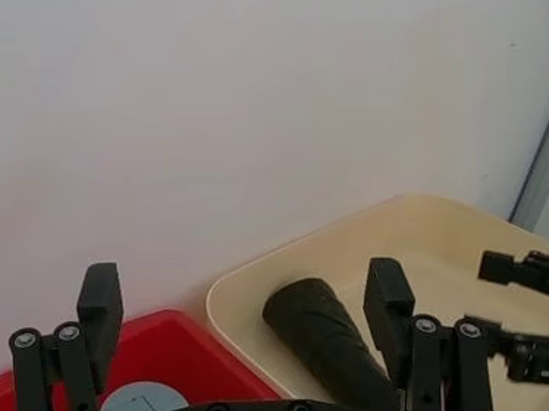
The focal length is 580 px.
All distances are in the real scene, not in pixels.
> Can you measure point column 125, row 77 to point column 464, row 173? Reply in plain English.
It's about 499 mm.
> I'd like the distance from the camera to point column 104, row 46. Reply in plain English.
I'd estimate 301 mm.
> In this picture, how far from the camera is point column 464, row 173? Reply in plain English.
709 mm from the camera.
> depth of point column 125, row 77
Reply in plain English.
Its depth is about 317 mm.
